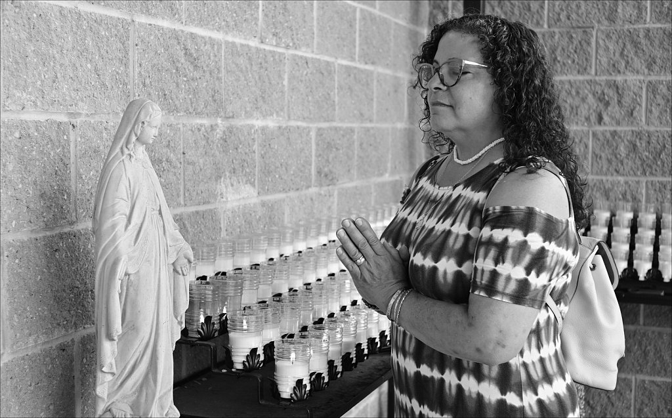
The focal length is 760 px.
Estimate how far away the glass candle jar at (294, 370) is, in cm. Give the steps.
Opposite edges: (287, 338), (287, 399)
Real size ≈ 16.8 cm
Size in pixels = 399 − 338 = 61 px
Depth = focal length × real size / size in pixels = 760 × 16.8 / 61 = 209.3 cm
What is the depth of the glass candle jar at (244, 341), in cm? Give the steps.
Opposite edges: (241, 310), (241, 369)
Real size ≈ 16.6 cm
Size in pixels = 369 − 310 = 59 px
Depth = focal length × real size / size in pixels = 760 × 16.6 / 59 = 213.8 cm
